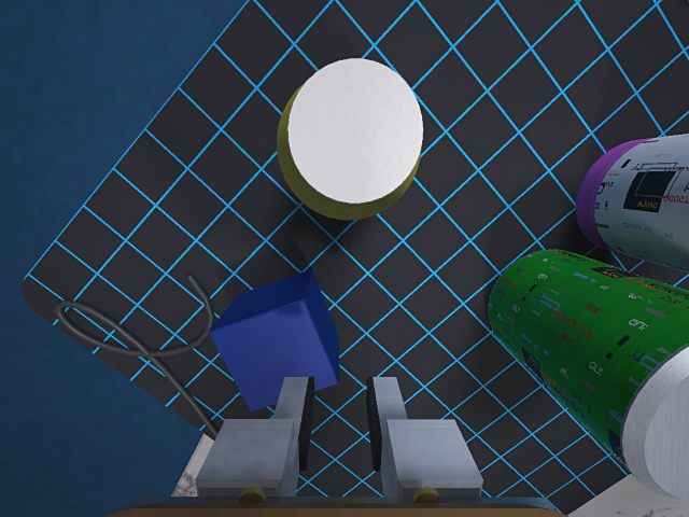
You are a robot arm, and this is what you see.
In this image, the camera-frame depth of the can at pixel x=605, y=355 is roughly 12 cm.
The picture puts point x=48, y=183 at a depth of 107 cm.
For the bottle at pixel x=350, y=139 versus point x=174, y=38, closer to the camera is the bottle at pixel x=350, y=139.
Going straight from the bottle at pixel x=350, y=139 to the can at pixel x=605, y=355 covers 13 cm.
